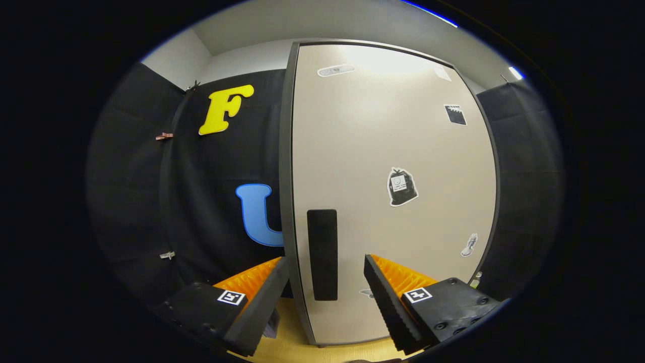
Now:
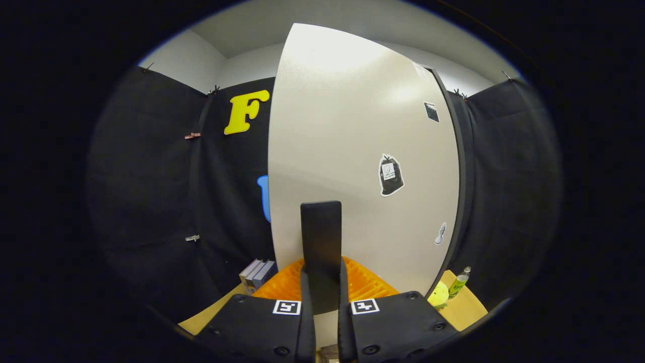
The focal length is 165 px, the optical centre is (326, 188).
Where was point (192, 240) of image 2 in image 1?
[167, 258]
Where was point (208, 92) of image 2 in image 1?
[187, 88]
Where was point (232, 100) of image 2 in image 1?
[211, 95]
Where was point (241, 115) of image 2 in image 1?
[220, 113]
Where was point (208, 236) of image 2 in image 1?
[183, 253]
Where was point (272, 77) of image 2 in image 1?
[259, 72]
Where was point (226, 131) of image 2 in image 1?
[201, 131]
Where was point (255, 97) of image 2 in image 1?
[237, 92]
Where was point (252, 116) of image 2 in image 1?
[232, 113]
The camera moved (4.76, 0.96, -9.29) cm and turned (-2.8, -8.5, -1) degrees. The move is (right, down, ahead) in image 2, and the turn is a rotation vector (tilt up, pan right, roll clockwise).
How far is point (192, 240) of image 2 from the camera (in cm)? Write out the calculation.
Same point in image 1: (167, 258)
Lens distortion: too large to triangulate
Estimated depth: about 69.1 cm
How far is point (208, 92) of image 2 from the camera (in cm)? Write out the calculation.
Same point in image 1: (187, 88)
Lens distortion: too large to triangulate
Estimated depth: about 71.8 cm
